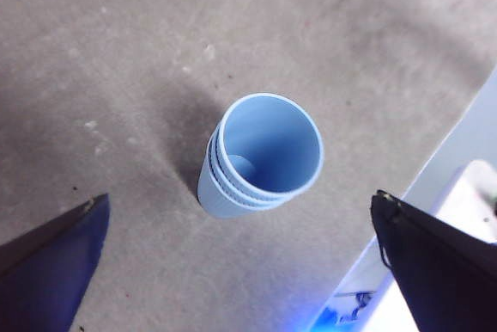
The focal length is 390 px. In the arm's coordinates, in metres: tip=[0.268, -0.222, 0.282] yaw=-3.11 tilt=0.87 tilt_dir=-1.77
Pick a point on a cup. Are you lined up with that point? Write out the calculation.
Cup: pixel (263, 159)
Going straight down, the gripper lands at: (167, 287)
Offset right in the image ~ 0.078 m
Offset up in the image ~ 0.111 m
Image right, in the arm's axes = (cos(yaw), sin(yaw)) = (cos(-3.11), sin(-3.11)) = (-1.000, -0.032)
Image up, in the arm's axes = (-sin(yaw), cos(yaw)) = (0.032, -1.000)
Move = offset right * image right + offset up * image up = 0.078 * (-1.000, -0.032) + 0.111 * (0.032, -1.000) = (-0.074, -0.113) m
New position = tip + move = (0.268, -0.222) + (-0.074, -0.113) = (0.194, -0.335) m
Distance to move = sqrt((-0.074)**2 + (-0.113)**2) = 0.135 m
Lined up (within 0.02 m)? 0.135 >= 0.02, so no
